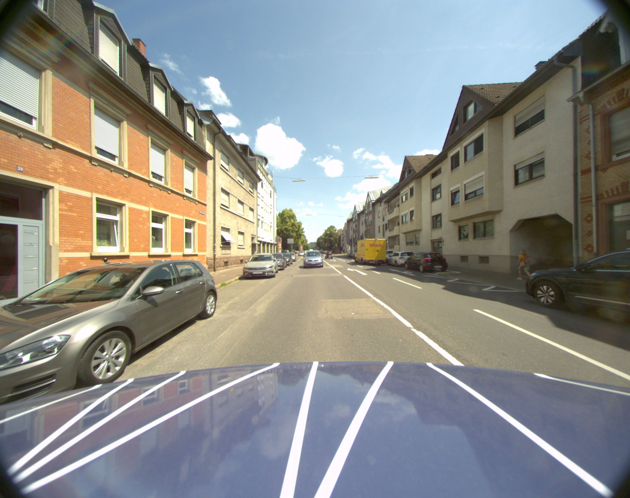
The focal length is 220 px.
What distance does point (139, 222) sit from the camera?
30.4 ft

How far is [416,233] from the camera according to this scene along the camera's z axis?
83.2 ft

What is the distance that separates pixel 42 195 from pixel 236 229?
13.7 meters

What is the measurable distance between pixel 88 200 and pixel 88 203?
0.31 feet

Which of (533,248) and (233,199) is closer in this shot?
(533,248)

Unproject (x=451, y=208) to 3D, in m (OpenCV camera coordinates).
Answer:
(10.86, -3.46, 17.72)

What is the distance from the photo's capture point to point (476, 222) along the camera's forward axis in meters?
15.3

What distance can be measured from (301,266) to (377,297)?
48.9 feet

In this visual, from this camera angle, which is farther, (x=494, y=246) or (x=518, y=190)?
(x=494, y=246)

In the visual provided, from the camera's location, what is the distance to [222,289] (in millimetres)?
10337

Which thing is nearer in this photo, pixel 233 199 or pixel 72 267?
pixel 72 267

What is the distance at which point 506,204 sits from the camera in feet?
43.0

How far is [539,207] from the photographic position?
11.0 metres

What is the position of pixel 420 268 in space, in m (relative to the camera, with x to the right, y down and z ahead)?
(7.55, 1.24, 16.02)

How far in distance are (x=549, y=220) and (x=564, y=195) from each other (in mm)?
1197

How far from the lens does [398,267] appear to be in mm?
20806

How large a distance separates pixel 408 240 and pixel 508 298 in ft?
68.0

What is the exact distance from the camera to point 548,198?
10.6 metres

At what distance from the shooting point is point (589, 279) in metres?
4.94

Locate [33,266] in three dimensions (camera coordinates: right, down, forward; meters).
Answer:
(-7.66, 0.40, 6.00)

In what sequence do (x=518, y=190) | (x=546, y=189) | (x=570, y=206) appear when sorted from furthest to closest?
(x=518, y=190) > (x=546, y=189) > (x=570, y=206)

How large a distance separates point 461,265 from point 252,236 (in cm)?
2029

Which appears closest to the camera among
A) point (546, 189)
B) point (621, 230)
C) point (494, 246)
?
point (621, 230)
